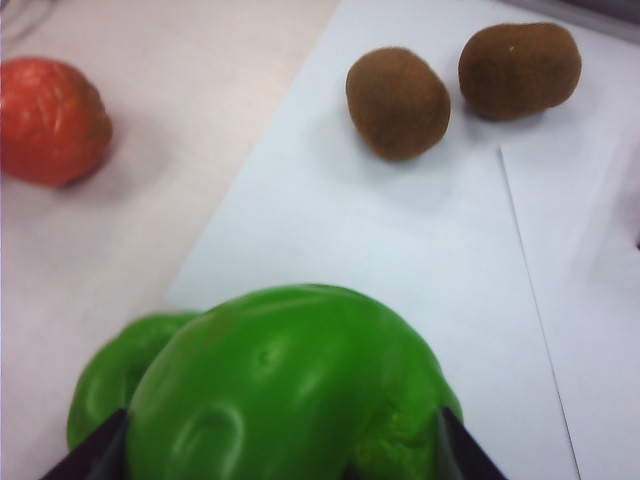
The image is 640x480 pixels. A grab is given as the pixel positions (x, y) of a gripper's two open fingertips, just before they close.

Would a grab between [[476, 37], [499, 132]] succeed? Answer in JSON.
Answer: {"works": true}

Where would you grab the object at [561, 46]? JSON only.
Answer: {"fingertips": [[444, 77], [583, 82]]}

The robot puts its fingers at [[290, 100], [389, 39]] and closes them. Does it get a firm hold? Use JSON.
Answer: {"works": false, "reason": "misses"}

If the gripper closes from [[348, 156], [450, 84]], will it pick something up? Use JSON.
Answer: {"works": true}

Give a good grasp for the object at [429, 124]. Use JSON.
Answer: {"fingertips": [[325, 112], [467, 110]]}

